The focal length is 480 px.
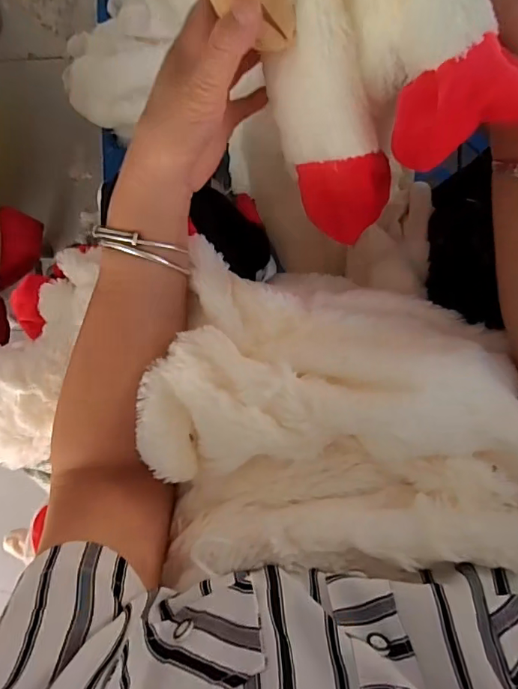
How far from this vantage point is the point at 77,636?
0.795 feet

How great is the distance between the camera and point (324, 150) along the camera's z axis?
0.319m

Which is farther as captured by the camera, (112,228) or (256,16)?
(112,228)

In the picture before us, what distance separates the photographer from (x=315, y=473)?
0.308 m

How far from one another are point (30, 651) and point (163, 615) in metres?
0.068

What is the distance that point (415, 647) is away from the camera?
0.738 ft

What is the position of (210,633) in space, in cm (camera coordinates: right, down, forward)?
(-2.3, 14.3, 25.4)

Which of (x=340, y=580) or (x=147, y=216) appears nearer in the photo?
(x=340, y=580)

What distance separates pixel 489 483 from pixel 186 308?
0.235 meters

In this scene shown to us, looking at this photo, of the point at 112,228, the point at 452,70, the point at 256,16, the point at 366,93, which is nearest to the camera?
the point at 452,70

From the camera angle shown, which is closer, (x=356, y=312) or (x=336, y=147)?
(x=336, y=147)

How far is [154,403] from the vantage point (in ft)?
1.040

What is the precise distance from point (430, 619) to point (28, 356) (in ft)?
1.139

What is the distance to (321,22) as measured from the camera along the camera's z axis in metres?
0.268

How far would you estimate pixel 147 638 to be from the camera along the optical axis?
26.3 cm

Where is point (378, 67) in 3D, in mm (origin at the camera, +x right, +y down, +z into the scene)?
(73, -170, 275)

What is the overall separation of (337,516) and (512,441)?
0.111 m

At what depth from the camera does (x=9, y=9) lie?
106.1cm

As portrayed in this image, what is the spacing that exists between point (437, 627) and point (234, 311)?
216 mm

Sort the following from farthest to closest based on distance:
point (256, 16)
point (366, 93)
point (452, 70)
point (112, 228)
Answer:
point (112, 228), point (366, 93), point (256, 16), point (452, 70)

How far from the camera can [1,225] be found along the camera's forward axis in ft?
2.892

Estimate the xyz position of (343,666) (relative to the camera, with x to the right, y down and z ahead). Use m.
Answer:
(0.038, 0.141, 0.221)

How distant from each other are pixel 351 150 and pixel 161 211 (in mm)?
131
